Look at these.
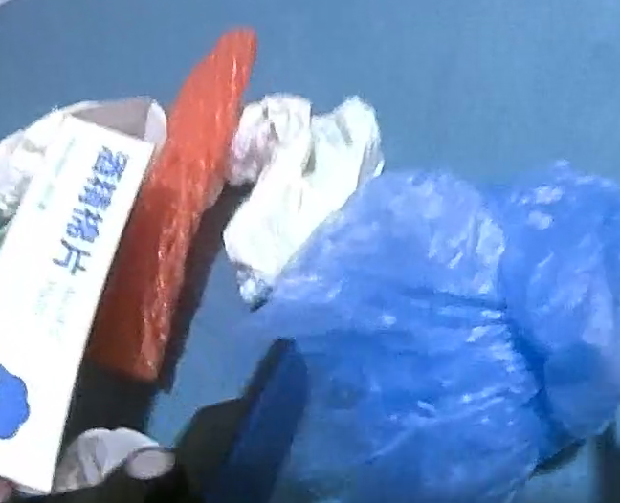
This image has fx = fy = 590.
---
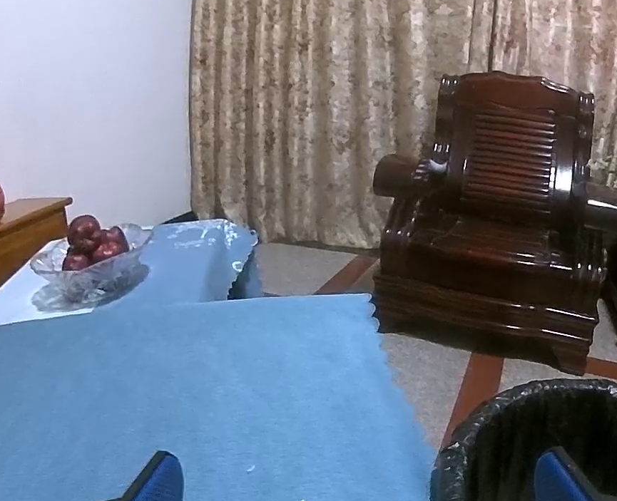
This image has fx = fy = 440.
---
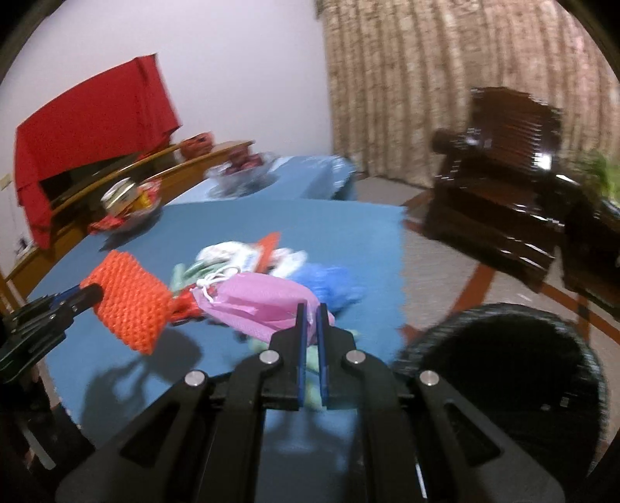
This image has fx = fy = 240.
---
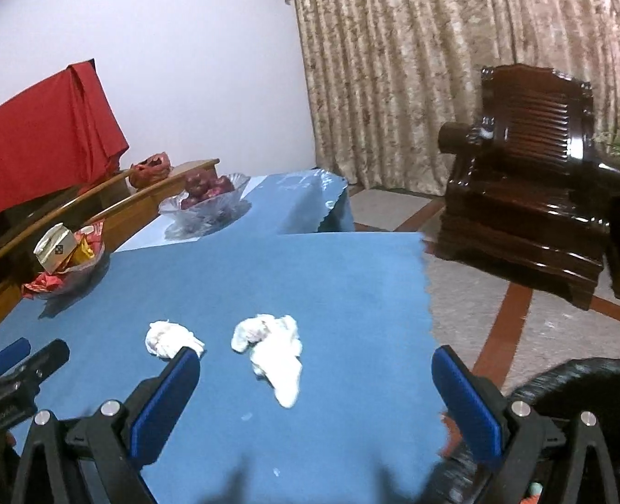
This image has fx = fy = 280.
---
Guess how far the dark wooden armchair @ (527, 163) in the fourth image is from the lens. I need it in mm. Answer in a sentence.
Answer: The picture puts the dark wooden armchair @ (527, 163) in the fourth image at a depth of 1146 mm.
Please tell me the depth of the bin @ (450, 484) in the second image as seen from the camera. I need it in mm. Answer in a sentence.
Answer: In camera coordinates, the bin @ (450, 484) in the second image has a depth of 319 mm.
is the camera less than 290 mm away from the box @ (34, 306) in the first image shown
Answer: yes
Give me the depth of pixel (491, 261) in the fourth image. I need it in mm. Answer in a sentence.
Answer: The depth at pixel (491, 261) in the fourth image is 1148 mm.
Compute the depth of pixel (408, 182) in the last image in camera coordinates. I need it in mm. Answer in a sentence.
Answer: The distance from the camera to pixel (408, 182) in the last image is 2086 mm.
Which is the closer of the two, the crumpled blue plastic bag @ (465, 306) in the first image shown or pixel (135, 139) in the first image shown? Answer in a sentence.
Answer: Between the crumpled blue plastic bag @ (465, 306) in the first image shown and pixel (135, 139) in the first image shown, the one that comes first in depth is the crumpled blue plastic bag @ (465, 306) in the first image shown.
